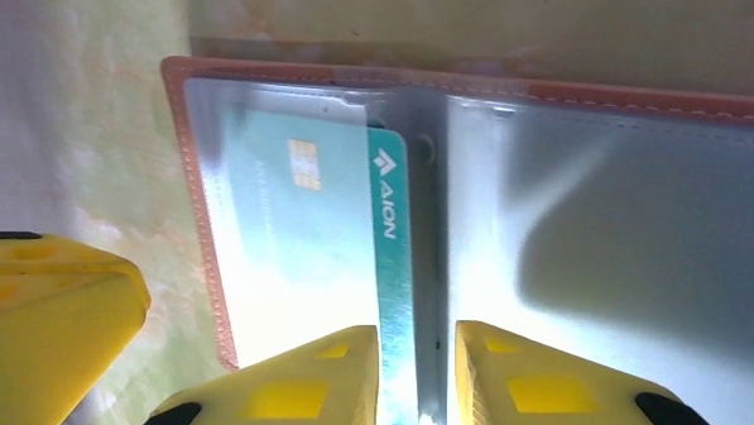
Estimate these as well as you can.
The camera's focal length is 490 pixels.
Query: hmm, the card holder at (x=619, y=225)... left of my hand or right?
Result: Right.
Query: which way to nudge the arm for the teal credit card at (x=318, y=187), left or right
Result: Left.
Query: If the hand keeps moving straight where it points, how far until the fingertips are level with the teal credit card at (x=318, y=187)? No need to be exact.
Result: Around 1 in.
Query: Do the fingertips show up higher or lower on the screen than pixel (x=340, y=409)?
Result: Higher.
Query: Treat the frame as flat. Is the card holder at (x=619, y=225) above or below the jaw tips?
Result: Above.
